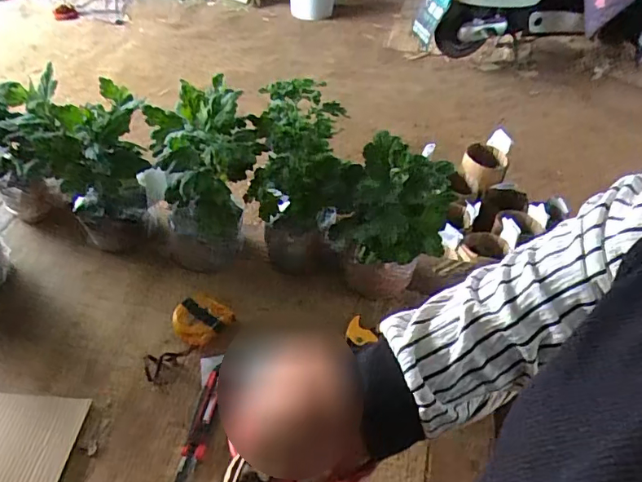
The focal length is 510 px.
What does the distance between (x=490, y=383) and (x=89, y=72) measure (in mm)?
2188

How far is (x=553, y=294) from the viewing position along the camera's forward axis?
1.173ft

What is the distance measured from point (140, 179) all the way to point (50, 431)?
0.405 m

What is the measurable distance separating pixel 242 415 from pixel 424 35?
2287 mm

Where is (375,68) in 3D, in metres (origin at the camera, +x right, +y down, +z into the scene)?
(0.281, -0.877, 2.581)

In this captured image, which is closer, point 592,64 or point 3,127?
point 3,127

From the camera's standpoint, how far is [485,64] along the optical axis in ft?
8.402

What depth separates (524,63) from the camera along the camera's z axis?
2581 mm

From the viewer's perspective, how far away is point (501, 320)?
0.365 metres

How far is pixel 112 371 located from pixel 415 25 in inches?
79.06

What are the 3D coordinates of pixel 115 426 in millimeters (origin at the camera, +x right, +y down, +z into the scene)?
(-278, 250, 683)

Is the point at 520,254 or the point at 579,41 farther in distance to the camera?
the point at 579,41

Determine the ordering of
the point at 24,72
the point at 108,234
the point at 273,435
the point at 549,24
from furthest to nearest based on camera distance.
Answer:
1. the point at 549,24
2. the point at 24,72
3. the point at 108,234
4. the point at 273,435

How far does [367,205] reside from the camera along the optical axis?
68.0 cm

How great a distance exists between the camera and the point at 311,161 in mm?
726

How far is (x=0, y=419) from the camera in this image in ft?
2.220

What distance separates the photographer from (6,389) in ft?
2.336

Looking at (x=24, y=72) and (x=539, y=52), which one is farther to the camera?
(x=539, y=52)

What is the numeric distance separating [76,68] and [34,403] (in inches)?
70.01

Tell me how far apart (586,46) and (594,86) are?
7.98 inches

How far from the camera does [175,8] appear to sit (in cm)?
232.8

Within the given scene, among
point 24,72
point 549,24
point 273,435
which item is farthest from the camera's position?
point 549,24

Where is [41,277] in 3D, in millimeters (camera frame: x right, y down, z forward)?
(-454, 60, 819)
